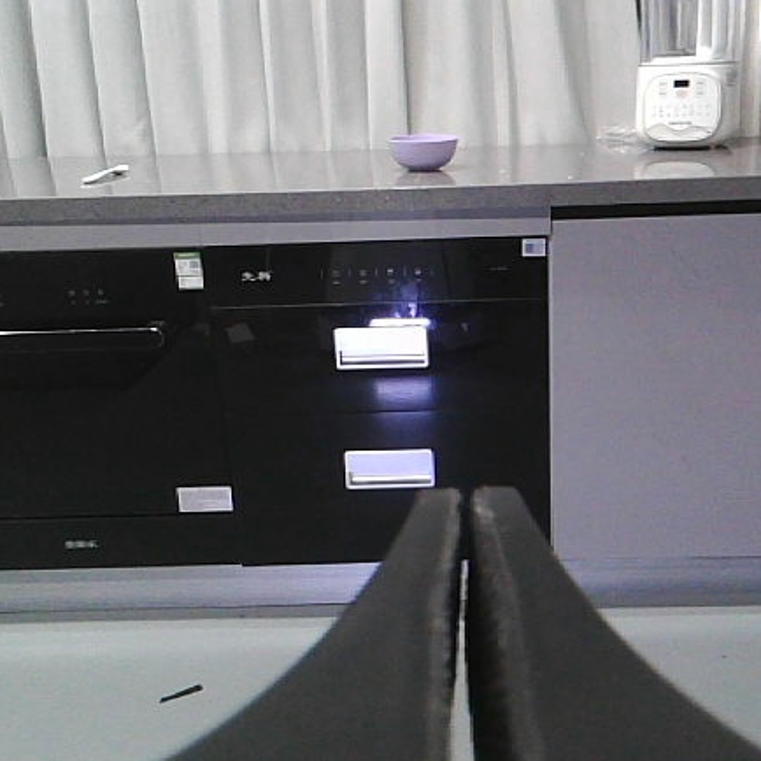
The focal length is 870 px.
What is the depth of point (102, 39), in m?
1.945
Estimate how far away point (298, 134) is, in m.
2.020
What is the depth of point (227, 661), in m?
1.579
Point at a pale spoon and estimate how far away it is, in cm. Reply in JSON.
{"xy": [104, 176], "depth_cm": 166.5}
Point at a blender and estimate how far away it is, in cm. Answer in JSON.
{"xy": [689, 56], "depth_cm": 176.4}
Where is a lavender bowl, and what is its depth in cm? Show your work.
Location: (421, 151)
Opposite edges: (391, 153), (455, 153)
Size in the image = 455 - 391 = 64 px
Real size ≈ 11.4 cm
Depth = focal length · real size / size in the image = 870 · 11.4 / 64 = 155.0 cm
